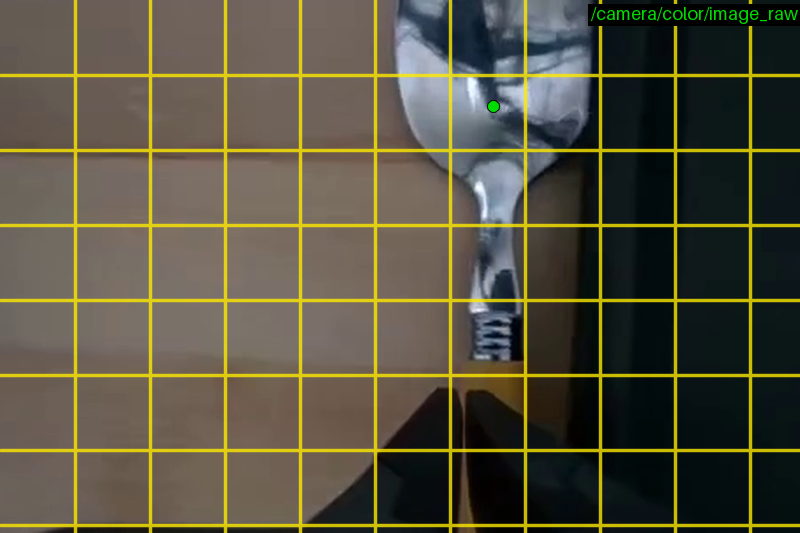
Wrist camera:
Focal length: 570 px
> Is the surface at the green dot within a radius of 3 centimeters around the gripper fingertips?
No.
